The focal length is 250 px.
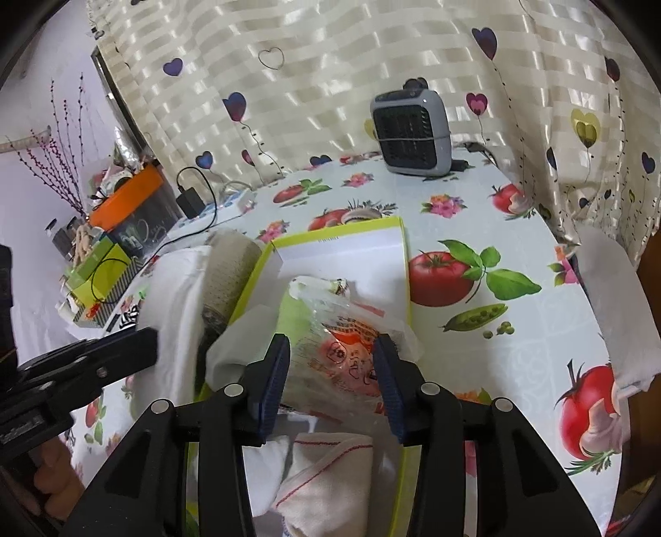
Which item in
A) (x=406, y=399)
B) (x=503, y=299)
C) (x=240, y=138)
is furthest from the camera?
(x=240, y=138)

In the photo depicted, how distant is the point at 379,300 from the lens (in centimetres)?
21.6

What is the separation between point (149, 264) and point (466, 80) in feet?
2.65

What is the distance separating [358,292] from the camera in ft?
0.76

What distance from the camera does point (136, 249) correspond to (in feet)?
1.96

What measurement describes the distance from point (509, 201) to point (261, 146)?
1.603ft

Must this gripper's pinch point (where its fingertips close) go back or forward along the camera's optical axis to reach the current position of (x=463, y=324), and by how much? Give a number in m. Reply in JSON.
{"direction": "forward", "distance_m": 0.043}

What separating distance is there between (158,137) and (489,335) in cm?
78.5

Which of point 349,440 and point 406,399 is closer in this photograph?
point 406,399

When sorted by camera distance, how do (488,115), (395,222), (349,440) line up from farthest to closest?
1. (488,115)
2. (395,222)
3. (349,440)

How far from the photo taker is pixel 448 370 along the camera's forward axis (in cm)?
15.3

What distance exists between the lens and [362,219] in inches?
12.41

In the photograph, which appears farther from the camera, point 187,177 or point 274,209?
point 187,177

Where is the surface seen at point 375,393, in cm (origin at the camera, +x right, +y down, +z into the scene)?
(2.5, 6.3, 12.6)

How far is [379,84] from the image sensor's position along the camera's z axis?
36.4cm

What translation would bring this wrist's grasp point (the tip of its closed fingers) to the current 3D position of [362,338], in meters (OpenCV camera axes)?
(0.017, -0.004, 0.005)

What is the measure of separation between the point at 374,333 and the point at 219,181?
61.3 centimetres

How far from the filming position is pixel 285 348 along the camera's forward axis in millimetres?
109

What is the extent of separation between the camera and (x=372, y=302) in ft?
0.71

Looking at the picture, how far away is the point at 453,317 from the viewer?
180mm

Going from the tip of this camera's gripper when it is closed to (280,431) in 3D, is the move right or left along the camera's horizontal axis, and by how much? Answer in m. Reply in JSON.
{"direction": "left", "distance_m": 0.031}

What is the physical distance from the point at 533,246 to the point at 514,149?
13.14 inches

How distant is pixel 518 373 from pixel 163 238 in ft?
2.77

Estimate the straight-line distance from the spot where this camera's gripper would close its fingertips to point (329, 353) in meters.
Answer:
0.02

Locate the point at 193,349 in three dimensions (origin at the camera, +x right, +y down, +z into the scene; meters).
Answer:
(-0.066, 0.035, 0.107)

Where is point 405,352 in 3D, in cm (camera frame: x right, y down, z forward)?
(4.1, 4.0, 12.8)

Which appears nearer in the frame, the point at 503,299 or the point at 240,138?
the point at 503,299
